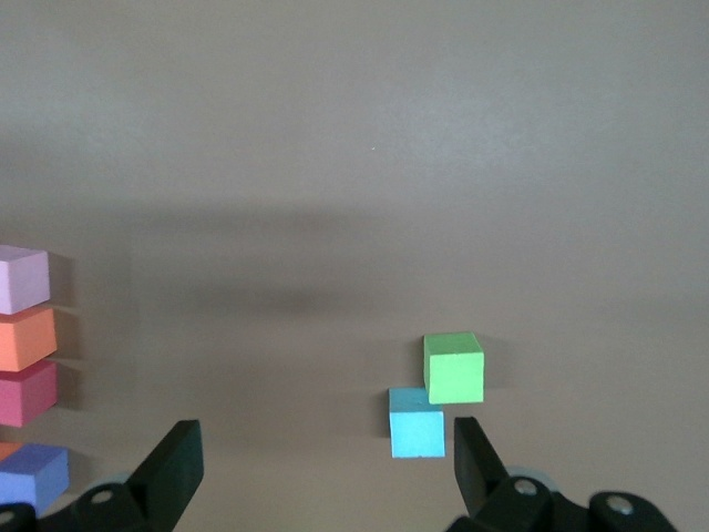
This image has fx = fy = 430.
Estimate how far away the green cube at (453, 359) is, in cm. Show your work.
Actual size ≈ 7.8 cm
Edge pixels: (453, 334), (455, 403)
Size in pixels = sqrt((455 - 453)^2 + (403 - 334)^2) = 69 px
Depth = focal length * actual size / size in pixels = 430 * 7.8 / 69 = 48.6 cm
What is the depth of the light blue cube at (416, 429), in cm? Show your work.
Actual size ≈ 7.8 cm
Edge pixels: (416, 388), (417, 457)
Size in pixels = sqrt((417 - 416)^2 + (457 - 388)^2) = 69 px
Depth = focal length * actual size / size in pixels = 430 * 7.8 / 69 = 48.6 cm
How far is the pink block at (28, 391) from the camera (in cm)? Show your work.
Actual size ≈ 6.7 cm
Edge pixels: (28, 367), (28, 421)
Size in pixels = 421 - 367 = 54 px
Depth = focal length * actual size / size in pixels = 430 * 6.7 / 54 = 53.4 cm
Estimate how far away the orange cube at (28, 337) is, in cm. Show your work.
Actual size ≈ 6.7 cm
Edge pixels: (28, 309), (28, 365)
Size in pixels = 365 - 309 = 56 px
Depth = focal length * actual size / size in pixels = 430 * 6.7 / 56 = 51.4 cm
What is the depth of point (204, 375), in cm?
55.2
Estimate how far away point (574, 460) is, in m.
0.549
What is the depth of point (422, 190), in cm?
48.4
